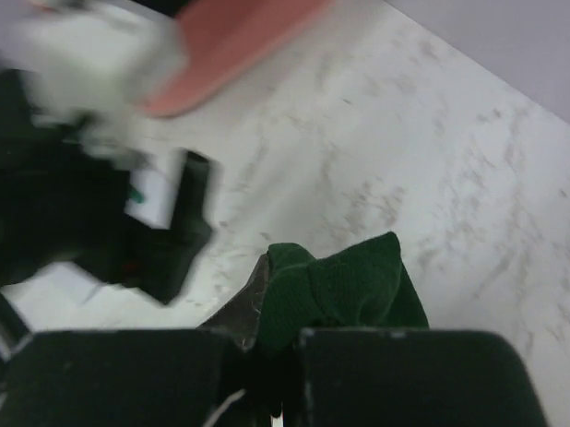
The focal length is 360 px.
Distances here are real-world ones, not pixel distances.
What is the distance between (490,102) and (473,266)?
0.235 metres

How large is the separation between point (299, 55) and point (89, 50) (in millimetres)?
445

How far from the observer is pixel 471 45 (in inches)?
19.95

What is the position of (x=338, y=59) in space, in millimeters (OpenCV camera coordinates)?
(82, -233, 544)

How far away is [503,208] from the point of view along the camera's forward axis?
466 millimetres

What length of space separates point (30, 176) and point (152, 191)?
363 millimetres

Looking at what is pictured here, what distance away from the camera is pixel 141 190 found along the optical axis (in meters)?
0.516

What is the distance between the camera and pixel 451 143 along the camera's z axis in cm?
49.5

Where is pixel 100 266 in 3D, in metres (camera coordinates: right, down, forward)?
(-0.110, 0.031, 0.213)

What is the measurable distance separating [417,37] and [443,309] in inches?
15.63

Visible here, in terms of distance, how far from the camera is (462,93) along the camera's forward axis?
512 millimetres

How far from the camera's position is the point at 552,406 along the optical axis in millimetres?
404

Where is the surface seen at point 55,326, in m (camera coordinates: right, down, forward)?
(-0.308, 0.153, 0.478)

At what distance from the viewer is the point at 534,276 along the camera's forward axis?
44.1cm

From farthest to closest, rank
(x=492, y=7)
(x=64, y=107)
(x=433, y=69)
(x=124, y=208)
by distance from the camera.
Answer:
1. (x=433, y=69)
2. (x=492, y=7)
3. (x=124, y=208)
4. (x=64, y=107)

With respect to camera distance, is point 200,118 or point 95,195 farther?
point 200,118

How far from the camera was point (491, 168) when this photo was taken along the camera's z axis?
48.1 cm

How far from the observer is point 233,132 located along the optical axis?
20.79 inches

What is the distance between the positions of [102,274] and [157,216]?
29.9 centimetres

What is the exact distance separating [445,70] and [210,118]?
13.87 inches

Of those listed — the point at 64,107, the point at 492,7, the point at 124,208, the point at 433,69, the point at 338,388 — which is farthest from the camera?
the point at 433,69

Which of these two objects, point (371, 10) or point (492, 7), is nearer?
point (492, 7)

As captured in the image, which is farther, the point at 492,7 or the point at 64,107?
the point at 492,7
